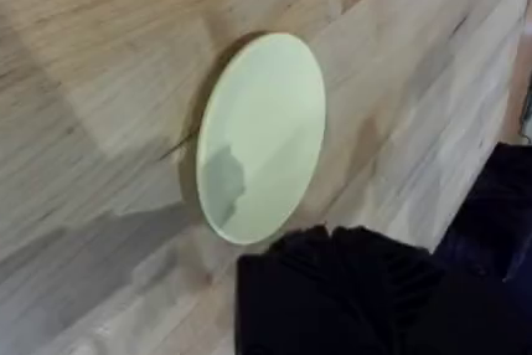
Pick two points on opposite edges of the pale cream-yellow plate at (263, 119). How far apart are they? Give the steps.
True size ≈ 11.4 cm
Opposite edges: (239, 244), (281, 33)
Size in the image = √((281 − 239)² + (244 − 33)²) = 215 px
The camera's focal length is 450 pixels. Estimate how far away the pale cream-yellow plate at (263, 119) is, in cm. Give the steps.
Depth = focal length × true size / size in the image = 450 × 11.4 / 215 = 23.9 cm
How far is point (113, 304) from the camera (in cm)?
20.2
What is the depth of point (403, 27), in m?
0.365
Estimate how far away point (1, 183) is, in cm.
14.8
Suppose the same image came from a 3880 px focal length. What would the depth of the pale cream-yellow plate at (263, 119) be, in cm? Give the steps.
Depth = focal length × true size / size in the image = 3880 × 11.4 / 215 = 205.7 cm
